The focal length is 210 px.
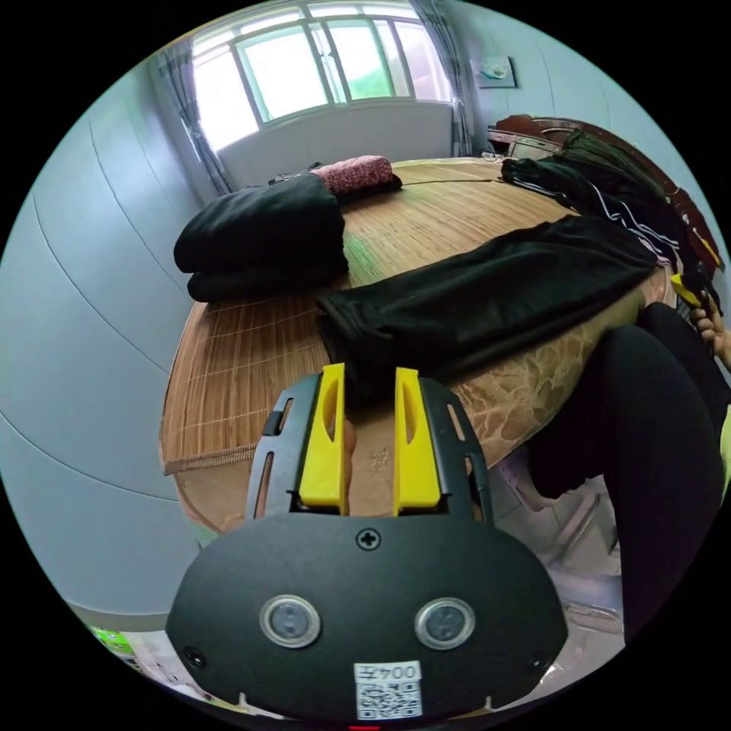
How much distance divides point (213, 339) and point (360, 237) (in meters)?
0.340

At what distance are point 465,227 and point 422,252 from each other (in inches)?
6.26

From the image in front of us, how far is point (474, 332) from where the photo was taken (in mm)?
208

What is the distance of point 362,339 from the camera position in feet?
0.616

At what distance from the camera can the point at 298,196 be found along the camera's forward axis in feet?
0.788

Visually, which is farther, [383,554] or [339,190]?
[339,190]

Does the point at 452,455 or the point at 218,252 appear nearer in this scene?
the point at 452,455

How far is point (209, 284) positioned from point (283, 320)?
0.155m

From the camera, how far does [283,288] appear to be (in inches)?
12.27

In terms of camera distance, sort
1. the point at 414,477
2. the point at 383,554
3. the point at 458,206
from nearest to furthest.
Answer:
the point at 383,554 → the point at 414,477 → the point at 458,206

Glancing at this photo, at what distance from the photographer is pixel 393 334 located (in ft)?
0.618

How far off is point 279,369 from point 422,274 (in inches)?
8.68

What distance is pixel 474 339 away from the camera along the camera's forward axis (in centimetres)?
20.4

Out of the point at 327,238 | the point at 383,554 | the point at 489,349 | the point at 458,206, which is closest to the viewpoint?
the point at 383,554

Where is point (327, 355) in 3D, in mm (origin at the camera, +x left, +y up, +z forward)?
(45, 18, 239)

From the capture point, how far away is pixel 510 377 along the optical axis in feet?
0.644

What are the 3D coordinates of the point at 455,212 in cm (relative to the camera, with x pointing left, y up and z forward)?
(-21.9, 39.6, 42.0)

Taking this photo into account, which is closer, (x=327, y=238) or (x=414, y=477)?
(x=414, y=477)

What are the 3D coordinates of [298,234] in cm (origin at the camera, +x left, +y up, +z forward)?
(9.7, 19.2, 25.7)

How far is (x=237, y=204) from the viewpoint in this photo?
24.4 centimetres

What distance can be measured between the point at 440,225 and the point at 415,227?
5.5 cm

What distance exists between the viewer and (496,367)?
0.645 feet
